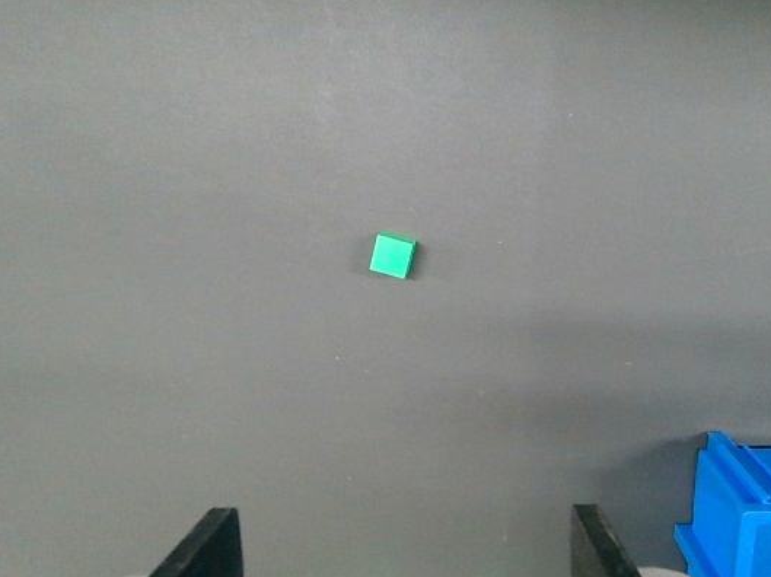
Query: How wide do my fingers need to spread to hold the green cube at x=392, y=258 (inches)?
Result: About 1.5 inches
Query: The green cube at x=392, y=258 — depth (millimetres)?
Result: About 555 millimetres
